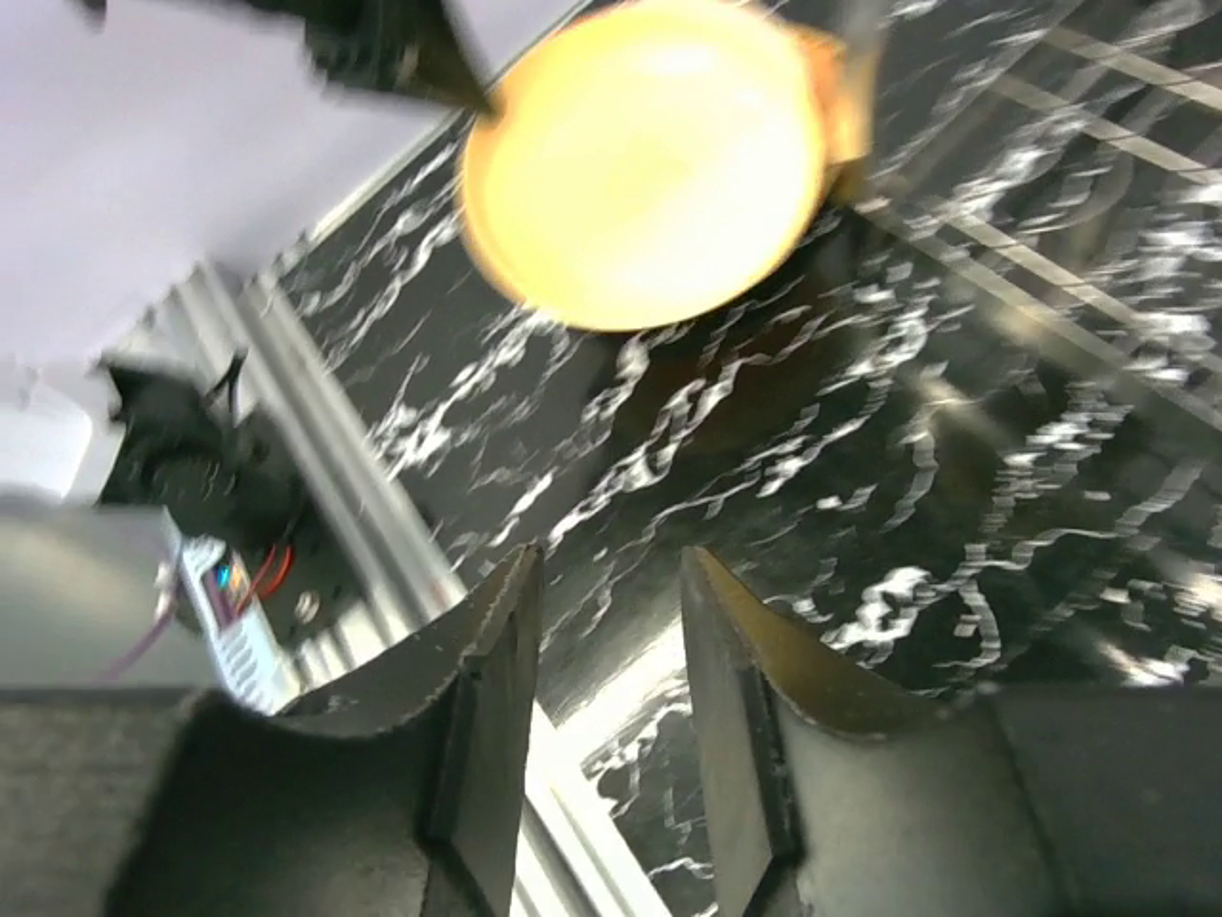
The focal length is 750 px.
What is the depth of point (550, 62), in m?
0.454
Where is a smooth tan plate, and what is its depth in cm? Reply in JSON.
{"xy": [642, 182], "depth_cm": 44.8}
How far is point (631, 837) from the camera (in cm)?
37.4
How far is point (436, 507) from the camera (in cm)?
49.3
